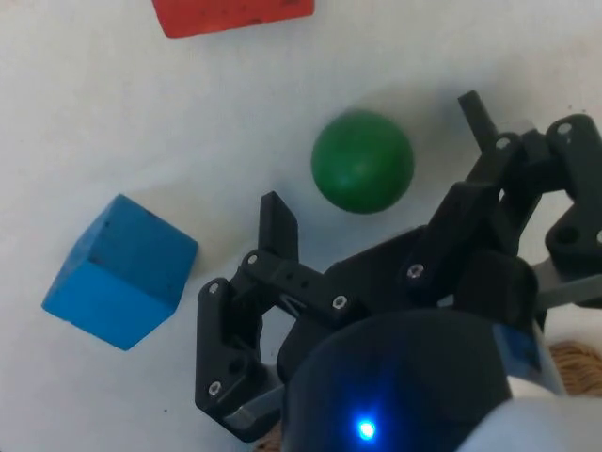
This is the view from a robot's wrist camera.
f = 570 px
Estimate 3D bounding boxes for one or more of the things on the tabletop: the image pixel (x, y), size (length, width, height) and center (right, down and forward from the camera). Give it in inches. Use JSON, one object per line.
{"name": "green ball", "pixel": [362, 162], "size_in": [1.6, 1.3, 1.7], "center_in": [1.0, -1.2, 9.5]}

